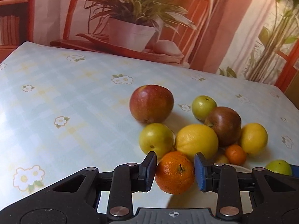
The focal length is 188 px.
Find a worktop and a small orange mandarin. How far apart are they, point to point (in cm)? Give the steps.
Worktop: at (53, 103), depth ≈ 26.3 cm
Small orange mandarin: at (175, 173), depth ≈ 14.1 cm
Difference across the image ≈ 21.0 cm
Depth difference = 26.3 - 14.1 = 12.2 cm
Straight-line distance = sqrt(difference across the image^2 + depth difference^2) = sqrt(21.0^2 + 12.2^2) = 24.3 cm
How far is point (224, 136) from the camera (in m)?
0.278
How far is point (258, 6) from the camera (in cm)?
49.3
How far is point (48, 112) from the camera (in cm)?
24.6
